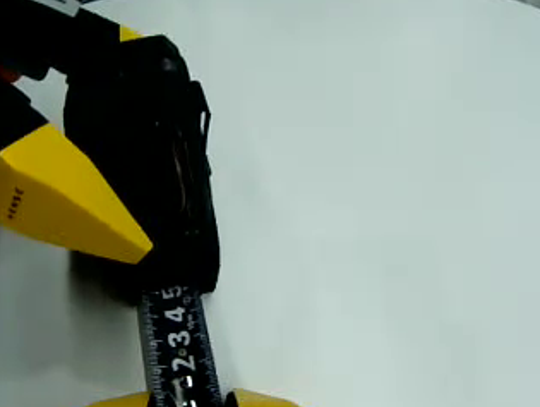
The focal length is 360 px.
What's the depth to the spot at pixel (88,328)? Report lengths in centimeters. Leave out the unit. 13.3
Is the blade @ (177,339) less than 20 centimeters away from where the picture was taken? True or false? True.
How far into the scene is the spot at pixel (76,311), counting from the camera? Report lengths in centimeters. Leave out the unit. 13.7
